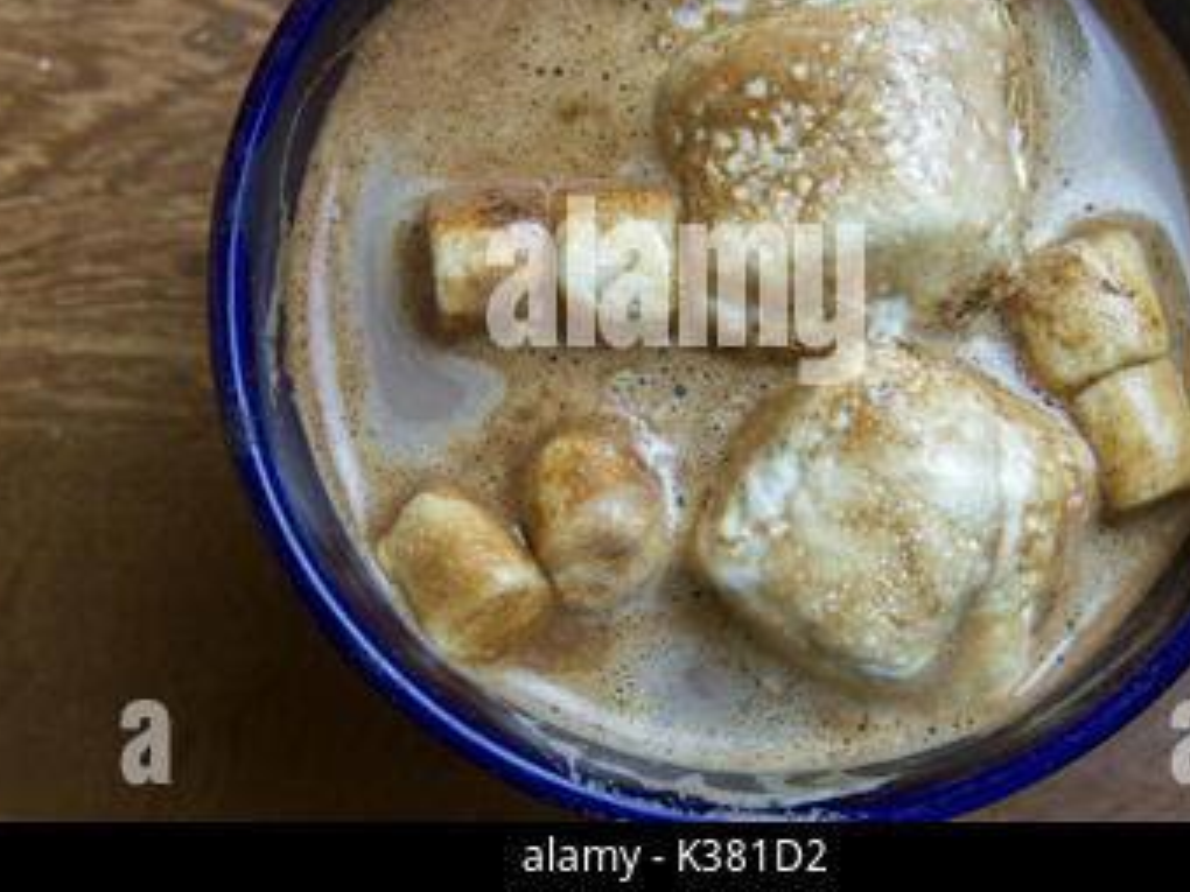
> For a 5 centimetres opening, is the toasted marshmallow at 890,515 narrow enough? (Y/N)
Y
> Give me the depth of the toasted marshmallow at 890,515. Roughly is fine. Write numbers in words.
eighteen centimetres
